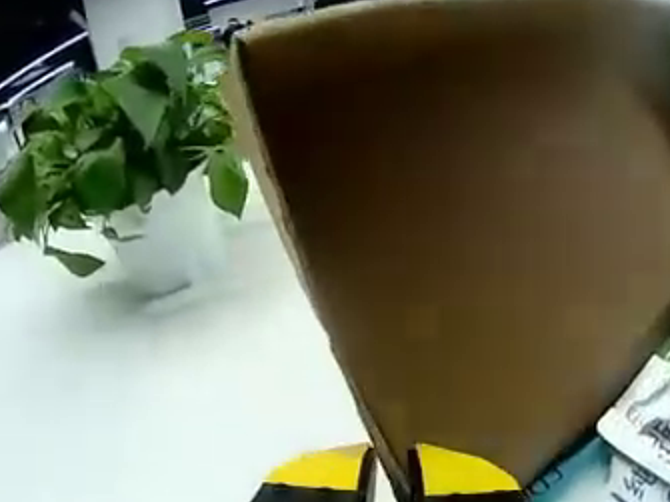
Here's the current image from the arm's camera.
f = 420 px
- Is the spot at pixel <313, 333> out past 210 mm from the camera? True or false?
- True
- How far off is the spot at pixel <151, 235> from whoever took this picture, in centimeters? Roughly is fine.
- 46 cm
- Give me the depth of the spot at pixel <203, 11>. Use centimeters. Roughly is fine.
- 508 cm
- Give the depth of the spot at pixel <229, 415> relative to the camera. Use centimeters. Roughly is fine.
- 31 cm
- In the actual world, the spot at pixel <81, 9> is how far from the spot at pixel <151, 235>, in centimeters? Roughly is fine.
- 575 cm
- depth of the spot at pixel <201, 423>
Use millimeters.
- 306 mm
